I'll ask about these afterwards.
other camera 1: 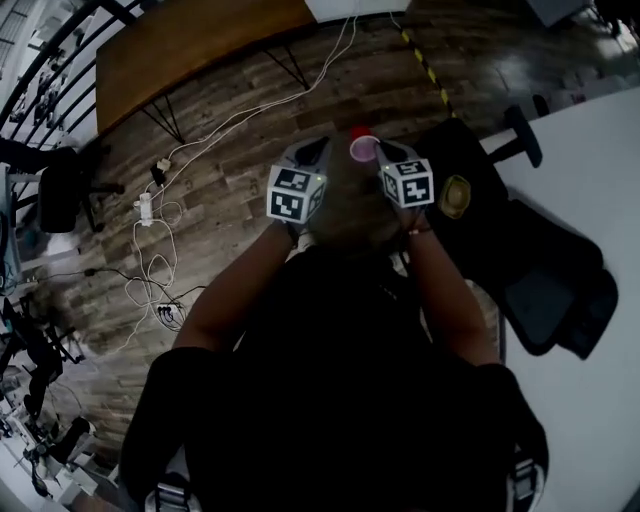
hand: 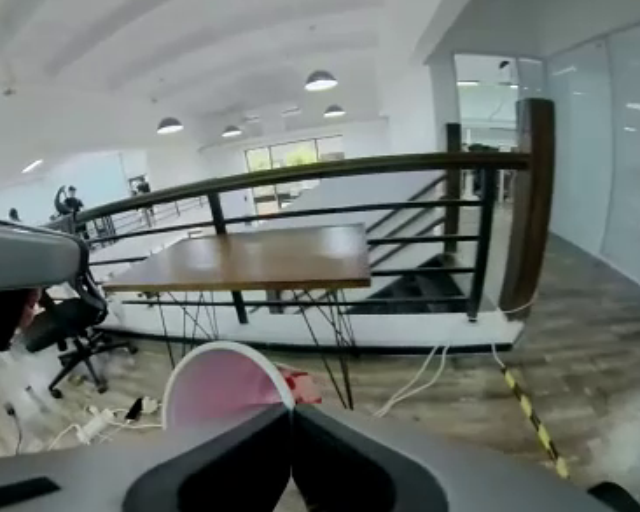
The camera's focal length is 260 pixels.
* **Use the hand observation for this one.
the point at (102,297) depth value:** 4.5 ft
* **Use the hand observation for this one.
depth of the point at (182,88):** 16.4 ft
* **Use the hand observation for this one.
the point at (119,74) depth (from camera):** 12.3 ft
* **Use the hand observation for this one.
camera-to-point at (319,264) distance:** 2.7 ft
